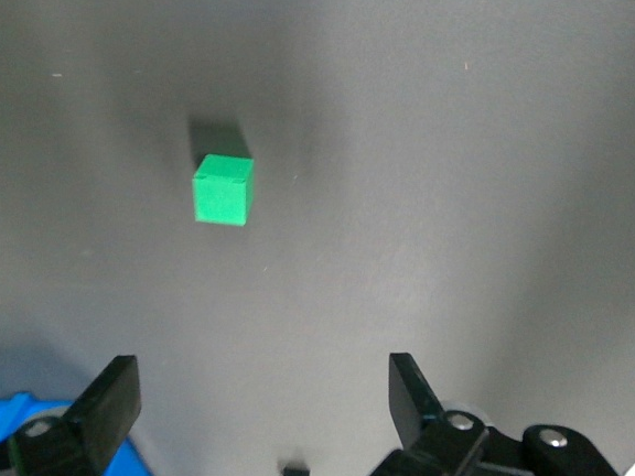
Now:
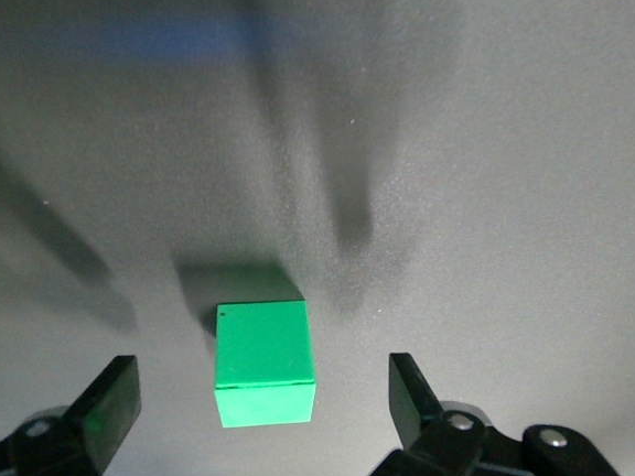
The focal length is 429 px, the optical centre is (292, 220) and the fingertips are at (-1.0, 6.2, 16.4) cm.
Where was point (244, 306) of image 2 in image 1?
[220, 157]
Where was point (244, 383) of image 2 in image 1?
[209, 175]
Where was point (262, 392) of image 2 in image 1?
[218, 184]
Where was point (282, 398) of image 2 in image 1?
[228, 192]
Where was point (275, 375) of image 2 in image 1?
[225, 176]
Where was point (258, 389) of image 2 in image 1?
[215, 180]
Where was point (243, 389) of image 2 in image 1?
[208, 178]
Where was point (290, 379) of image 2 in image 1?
[232, 177]
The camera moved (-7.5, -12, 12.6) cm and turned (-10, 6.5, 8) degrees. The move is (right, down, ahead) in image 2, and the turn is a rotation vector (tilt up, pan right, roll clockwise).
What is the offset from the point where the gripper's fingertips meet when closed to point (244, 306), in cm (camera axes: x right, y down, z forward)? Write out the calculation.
Match in image 1: (220, 157)
Lens distortion: small
Corrected for the turn = (220, 157) rotated by (10, -6.5, -8) degrees = (151, 90)
Disparity in y = 90 - 306 = -216 px
Pixels from centre = 90 - 220 = -130 px
Depth = (focal length * move down - pixels from centre * move ahead) / disparity = (429 * (-12) - (-130) * 12.6) / (-216) = (-5148 - (-1638)) / (-216) = -3510 / (-216) = 16.2 cm
Right of the camera = (x - centre x) * depth / focal length = (244 - 292) * 16.2 / 429 = -1.8 cm
Down from the camera = (y - centre y) * depth / focal length = (306 - 220) * 16.2 / 429 = 3.2 cm
From the fingertips = (right, down, depth) - fingertips = (-1.8, 3.2, 16.2) - (-1.0, 6.2, 16.4) = (-0.8, -3.0, -0.2) cm
Between the fingers? no
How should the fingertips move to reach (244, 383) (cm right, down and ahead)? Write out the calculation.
Match in image 1: (209, 175)
Lens distortion: small
Corrected for the turn = (209, 175) rotated by (10, -6.5, -8) degrees = (142, 111)
Disparity in y = 111 - 383 = -272 px
Pixels from centre = 111 - 220 = -109 px
Depth = (focal length * move down - pixels from centre * move ahead) / disparity = (429 * (-12) - (-109) * 12.6) / (-272) = (-5148 - (-1373.4)) / (-272) = -3774.6 / (-272) = 13.9 cm
Right of the camera = (x - centre x) * depth / focal length = (244 - 292) * 13.9 / 429 = -1.6 cm
Down from the camera = (y - centre y) * depth / focal length = (383 - 220) * 13.9 / 429 = 5.3 cm
From the fingertips = (right, down, depth) - fingertips = (-1.6, 5.3, 13.9) - (-1.0, 6.2, 16.4) = (-0.6, -0.9, -2.5) cm
Between the fingers? maybe
